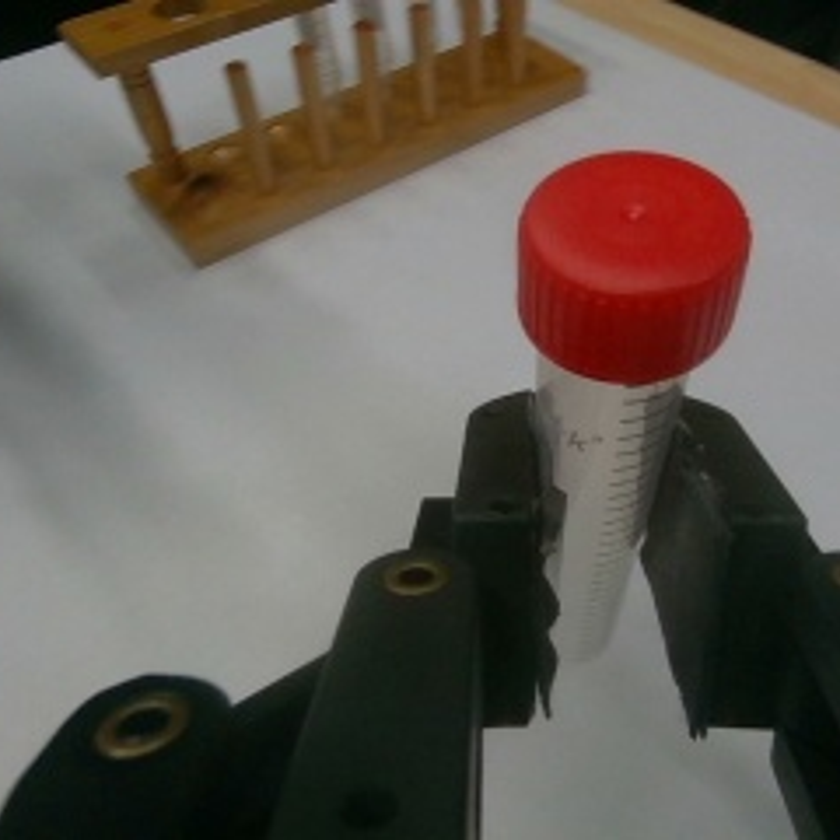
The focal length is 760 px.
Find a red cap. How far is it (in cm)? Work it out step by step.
Pixel: (631, 246)
Edge pixels: (602, 380), (652, 154)
Size in the image = sqrt((652 - 602)^2 + (380 - 154)^2) = 231 px
Real size: about 1.9 cm
Distance = focal length * real size / size in the image = 760 * 1.9 / 231 = 6.3 cm
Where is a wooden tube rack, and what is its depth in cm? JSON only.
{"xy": [229, 190], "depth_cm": 35.0}
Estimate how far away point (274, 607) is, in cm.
24.0
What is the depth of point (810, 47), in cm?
157.2
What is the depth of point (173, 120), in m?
0.411
